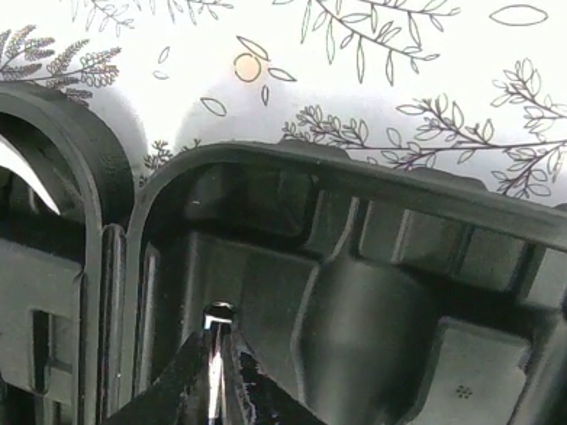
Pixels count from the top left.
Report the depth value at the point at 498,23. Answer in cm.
13.7 centimeters
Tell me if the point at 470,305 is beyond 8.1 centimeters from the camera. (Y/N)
Y
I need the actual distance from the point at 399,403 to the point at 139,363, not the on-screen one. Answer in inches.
2.9 inches
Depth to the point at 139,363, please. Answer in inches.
6.3 inches
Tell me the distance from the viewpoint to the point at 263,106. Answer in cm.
15.6 centimeters
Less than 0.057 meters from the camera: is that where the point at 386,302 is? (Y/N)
N
